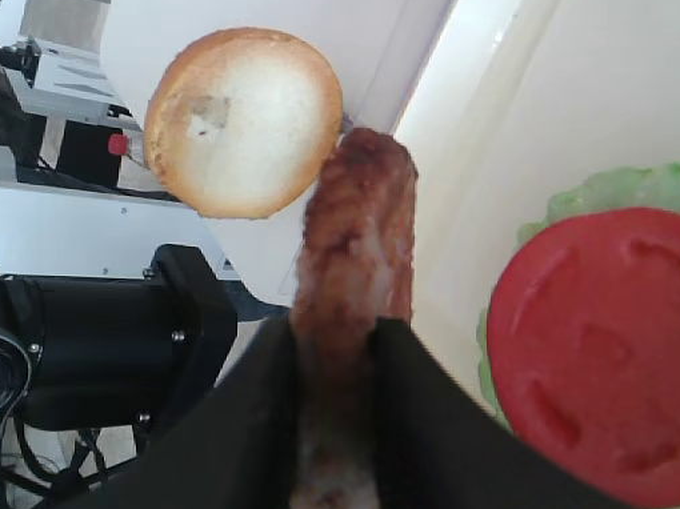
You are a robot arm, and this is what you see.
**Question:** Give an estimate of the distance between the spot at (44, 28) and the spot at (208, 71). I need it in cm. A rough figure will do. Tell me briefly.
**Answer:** The Euclidean distance from the spot at (44, 28) to the spot at (208, 71) measures 278 cm.

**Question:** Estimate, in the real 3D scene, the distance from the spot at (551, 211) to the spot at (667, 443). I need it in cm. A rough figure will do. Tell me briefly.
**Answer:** The spot at (551, 211) and the spot at (667, 443) sit about 8 cm from each other.

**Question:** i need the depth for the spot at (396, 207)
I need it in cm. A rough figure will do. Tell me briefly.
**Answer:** From the lens, the spot at (396, 207) is about 12 cm away.

